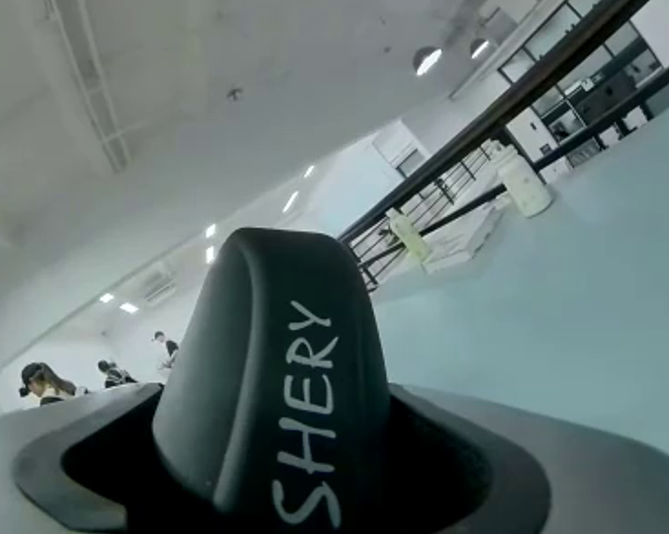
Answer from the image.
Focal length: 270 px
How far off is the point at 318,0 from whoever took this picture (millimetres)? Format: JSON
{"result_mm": 2676}
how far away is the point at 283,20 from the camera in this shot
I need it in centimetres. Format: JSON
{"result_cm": 267.7}
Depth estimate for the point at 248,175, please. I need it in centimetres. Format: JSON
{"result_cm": 364.1}
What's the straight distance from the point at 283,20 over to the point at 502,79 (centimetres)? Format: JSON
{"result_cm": 589.3}
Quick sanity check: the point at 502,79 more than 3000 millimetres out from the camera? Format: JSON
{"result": true}
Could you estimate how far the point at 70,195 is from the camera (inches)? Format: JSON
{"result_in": 90.4}
